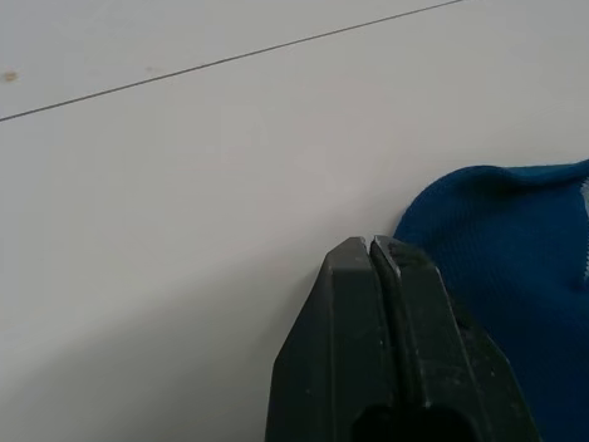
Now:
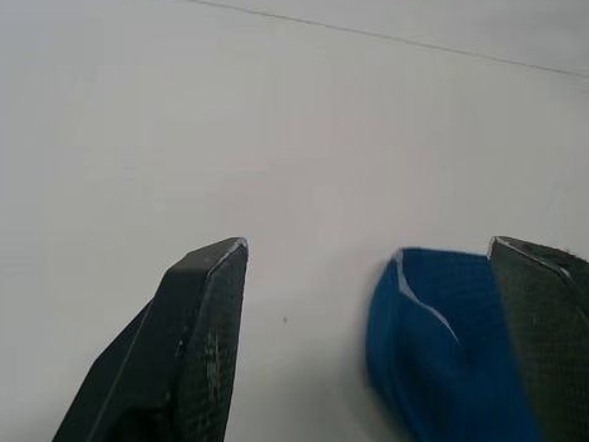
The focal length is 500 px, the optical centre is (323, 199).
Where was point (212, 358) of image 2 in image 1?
on the gripper
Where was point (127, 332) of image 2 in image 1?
on the gripper
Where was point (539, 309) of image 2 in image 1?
on the gripper
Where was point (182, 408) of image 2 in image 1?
on the gripper
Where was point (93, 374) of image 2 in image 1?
on the gripper
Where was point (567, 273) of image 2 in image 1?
on the gripper
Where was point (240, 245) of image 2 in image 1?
on the gripper
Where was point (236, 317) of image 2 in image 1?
on the gripper
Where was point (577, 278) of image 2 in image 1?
on the gripper
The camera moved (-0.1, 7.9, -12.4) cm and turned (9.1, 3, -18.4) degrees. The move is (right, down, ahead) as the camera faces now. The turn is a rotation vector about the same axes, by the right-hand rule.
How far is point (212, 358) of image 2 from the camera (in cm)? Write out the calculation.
Match in image 1: it moves with the camera, so can't triangulate
Depth ≈ 7.1 cm
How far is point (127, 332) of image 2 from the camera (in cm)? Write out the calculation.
Match in image 1: it moves with the camera, so can't triangulate
Depth ≈ 6.4 cm
